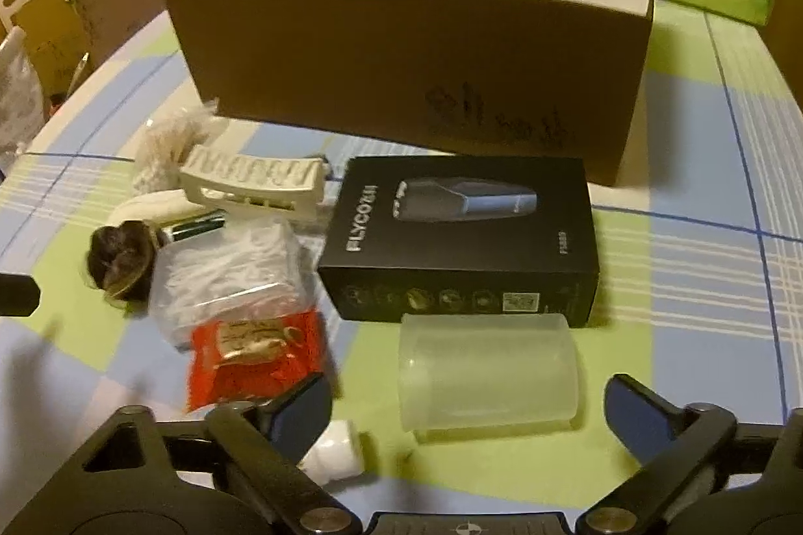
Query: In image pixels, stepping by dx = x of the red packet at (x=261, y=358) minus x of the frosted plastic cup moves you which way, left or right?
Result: left
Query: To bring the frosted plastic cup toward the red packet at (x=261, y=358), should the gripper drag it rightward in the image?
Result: no
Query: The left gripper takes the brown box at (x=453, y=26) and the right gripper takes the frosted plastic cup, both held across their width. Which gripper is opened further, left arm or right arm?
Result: left arm
